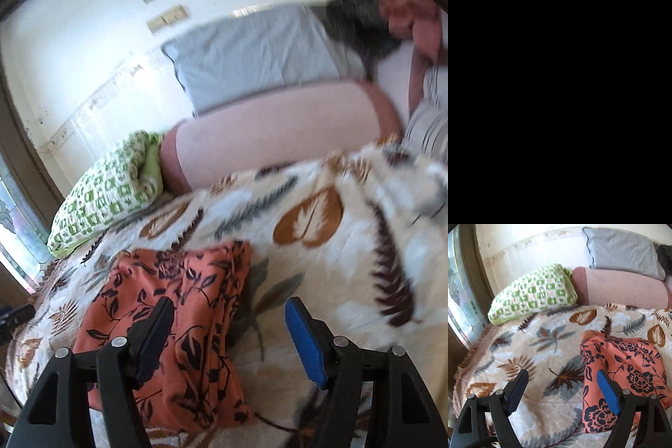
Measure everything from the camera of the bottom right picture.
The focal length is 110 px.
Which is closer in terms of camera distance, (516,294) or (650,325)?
(650,325)

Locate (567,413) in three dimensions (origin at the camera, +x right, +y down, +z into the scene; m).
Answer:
(0.017, 0.177, 0.193)

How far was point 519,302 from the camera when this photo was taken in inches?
19.48

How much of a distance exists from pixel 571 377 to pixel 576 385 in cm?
2.9

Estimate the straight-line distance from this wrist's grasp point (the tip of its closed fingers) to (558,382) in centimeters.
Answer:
15.9

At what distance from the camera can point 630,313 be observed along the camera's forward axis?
1.514 ft

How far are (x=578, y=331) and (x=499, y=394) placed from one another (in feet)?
1.24

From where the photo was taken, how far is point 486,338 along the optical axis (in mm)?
493

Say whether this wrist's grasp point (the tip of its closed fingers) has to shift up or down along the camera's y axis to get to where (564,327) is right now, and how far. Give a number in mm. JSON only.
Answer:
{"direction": "up", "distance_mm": 78}

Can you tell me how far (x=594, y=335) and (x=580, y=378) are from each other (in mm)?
131

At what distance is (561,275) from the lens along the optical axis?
0.53 metres

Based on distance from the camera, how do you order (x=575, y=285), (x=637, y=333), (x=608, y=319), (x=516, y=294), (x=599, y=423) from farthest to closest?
(x=575, y=285), (x=516, y=294), (x=608, y=319), (x=637, y=333), (x=599, y=423)

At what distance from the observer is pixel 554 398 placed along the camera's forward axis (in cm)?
22.7

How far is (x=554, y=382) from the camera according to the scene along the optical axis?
0.27m

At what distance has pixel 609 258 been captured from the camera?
51.5cm

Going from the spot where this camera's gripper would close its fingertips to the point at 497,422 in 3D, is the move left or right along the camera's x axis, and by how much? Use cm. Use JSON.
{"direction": "left", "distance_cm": 4.2}

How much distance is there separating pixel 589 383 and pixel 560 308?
0.43 m

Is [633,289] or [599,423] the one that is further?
[633,289]

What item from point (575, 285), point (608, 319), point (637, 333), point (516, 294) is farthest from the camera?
point (575, 285)

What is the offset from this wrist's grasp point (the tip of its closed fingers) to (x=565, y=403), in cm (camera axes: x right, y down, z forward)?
(1.0, 11.6, 8.6)

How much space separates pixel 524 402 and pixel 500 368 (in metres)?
0.18

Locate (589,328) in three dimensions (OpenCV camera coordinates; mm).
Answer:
(118, -31, 421)

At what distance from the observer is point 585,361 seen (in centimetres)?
24.2

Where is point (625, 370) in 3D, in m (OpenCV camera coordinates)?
(0.153, 0.080, 0.205)

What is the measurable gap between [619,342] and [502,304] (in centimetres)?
56.7

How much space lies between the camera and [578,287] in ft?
1.93
